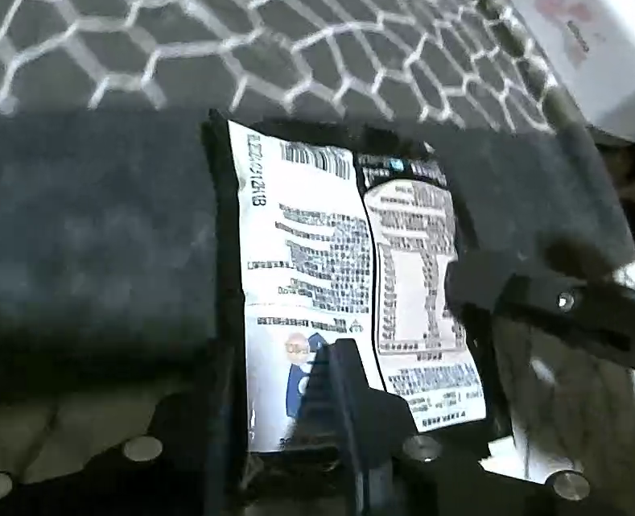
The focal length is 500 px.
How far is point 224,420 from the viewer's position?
0.310 feet

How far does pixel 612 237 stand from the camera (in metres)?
0.268

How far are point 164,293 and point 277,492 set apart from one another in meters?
0.063

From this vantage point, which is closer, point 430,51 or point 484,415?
point 484,415

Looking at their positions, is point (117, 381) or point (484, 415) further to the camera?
point (484, 415)

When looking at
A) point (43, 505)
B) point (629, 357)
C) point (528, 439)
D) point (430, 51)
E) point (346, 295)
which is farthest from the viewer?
point (430, 51)

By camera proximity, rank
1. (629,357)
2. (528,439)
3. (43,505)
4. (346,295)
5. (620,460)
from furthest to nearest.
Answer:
1. (620,460)
2. (528,439)
3. (346,295)
4. (629,357)
5. (43,505)

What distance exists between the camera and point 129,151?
0.467 feet

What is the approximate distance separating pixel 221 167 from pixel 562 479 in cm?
13.0

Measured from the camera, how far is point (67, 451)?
102 millimetres

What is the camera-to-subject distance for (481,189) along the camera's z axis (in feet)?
0.724

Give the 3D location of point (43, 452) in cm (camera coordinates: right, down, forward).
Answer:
(-6.4, 4.8, 9.9)

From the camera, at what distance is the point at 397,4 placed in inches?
10.27

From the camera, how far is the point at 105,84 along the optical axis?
147mm

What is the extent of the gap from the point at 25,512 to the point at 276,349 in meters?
0.079

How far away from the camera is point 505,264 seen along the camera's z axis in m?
0.155

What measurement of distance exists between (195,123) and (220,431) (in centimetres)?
10.6

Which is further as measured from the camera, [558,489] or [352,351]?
[352,351]

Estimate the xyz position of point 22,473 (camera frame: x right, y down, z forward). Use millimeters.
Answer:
(-68, 53, 95)

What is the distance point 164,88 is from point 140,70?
0.011m

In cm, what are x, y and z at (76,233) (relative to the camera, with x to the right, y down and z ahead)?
(-6.6, -0.6, 12.5)

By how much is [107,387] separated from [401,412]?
71 mm

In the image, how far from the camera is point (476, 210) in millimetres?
212
